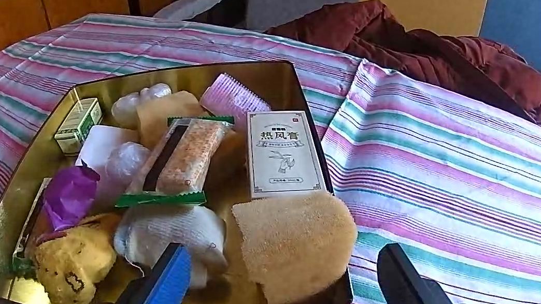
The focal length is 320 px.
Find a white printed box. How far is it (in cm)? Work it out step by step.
Location: (284, 151)
Opposite edges: (248, 156), (315, 150)
Span in pixels = √((315 - 248)² + (156 - 150)²) = 67 px
True span ≈ 5.0 cm
Distance from the camera = focal length × true span / span in pixels = 320 × 5.0 / 67 = 23.9 cm
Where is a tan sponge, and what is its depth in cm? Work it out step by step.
Location: (295, 250)
Opposite edges: (243, 260), (356, 228)
Span in pixels = √((356 - 243)² + (260 - 228)²) = 117 px
True span ≈ 5.8 cm
Distance from the camera = focal length × true span / span in pixels = 320 × 5.8 / 117 = 15.9 cm
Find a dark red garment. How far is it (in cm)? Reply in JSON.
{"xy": [436, 48], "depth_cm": 50.9}
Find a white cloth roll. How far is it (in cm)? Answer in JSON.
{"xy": [175, 233], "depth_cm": 18.7}
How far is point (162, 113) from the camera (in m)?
0.295
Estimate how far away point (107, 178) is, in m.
0.236
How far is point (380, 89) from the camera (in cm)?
42.1
